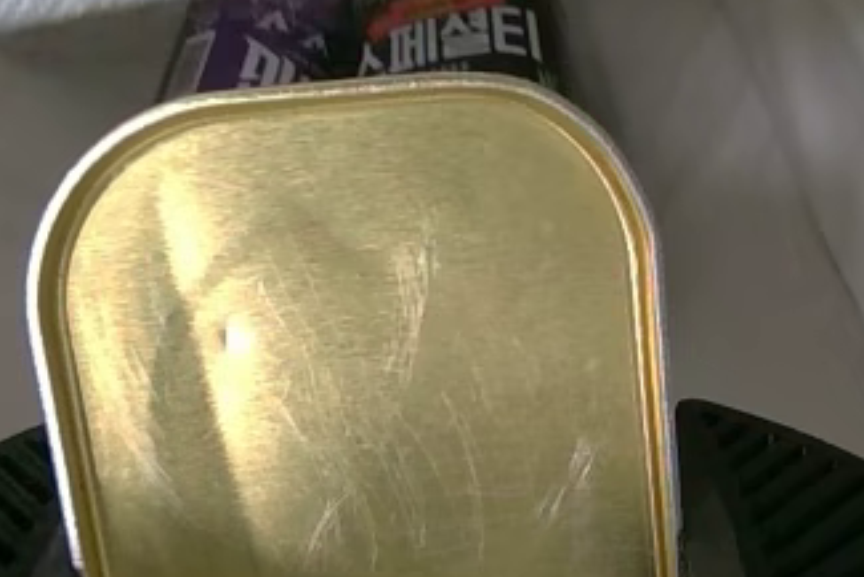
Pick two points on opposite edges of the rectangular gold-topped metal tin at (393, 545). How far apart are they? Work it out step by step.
True size ~ 5.3 cm
Opposite edges: (83, 571), (677, 523)
Size in pixels = sqrt((677 - 83)**2 + (571 - 523)**2) = 596 px
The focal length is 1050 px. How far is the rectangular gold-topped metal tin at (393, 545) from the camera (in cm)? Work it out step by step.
Distance from the camera = focal length * true size / size in pixels = 1050 * 5.3 / 596 = 9.3 cm
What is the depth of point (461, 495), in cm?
9.5
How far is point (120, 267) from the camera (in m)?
0.09
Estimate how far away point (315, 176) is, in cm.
9.1
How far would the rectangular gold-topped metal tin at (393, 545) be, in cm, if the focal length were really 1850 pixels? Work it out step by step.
Distance from the camera = focal length * true size / size in pixels = 1850 * 5.3 / 596 = 16.5 cm
